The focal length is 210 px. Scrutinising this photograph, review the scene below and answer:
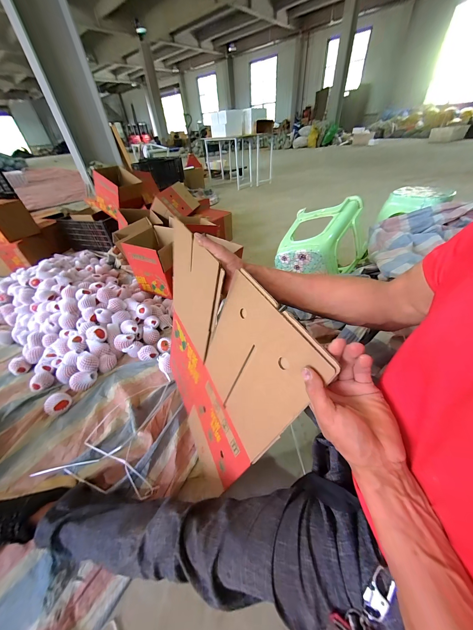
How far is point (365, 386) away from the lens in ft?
0.894

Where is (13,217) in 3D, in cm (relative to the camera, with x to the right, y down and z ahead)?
(-174.4, -76.1, 168.1)

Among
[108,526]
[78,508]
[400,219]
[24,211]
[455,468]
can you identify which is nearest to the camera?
[455,468]

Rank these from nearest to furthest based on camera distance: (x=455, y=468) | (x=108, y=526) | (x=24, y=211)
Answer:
(x=455, y=468) < (x=108, y=526) < (x=24, y=211)

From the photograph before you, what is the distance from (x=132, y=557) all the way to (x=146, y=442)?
308mm

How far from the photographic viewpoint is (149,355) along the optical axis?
951 mm

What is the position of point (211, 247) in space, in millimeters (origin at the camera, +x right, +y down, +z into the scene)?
(-48, -128, 406)

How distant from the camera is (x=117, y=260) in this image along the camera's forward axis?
1.751 meters

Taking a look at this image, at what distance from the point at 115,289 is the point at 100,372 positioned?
21.04 inches

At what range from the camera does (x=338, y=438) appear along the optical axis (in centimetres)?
23.8

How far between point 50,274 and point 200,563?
1607 mm

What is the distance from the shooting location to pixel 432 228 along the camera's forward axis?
114.5 centimetres

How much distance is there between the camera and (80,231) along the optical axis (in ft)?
6.484

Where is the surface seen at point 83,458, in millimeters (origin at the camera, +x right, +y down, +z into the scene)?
(-484, 456, 680)

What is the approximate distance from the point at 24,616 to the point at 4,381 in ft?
2.740

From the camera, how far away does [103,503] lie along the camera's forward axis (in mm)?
532

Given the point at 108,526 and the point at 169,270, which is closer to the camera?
the point at 108,526

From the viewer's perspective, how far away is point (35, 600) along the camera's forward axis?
463 mm

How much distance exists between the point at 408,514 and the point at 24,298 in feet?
5.711

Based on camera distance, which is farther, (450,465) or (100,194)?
(100,194)

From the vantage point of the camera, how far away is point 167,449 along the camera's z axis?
0.687 meters

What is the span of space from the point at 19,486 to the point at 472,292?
112.2cm

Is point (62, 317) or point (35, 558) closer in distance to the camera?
point (35, 558)
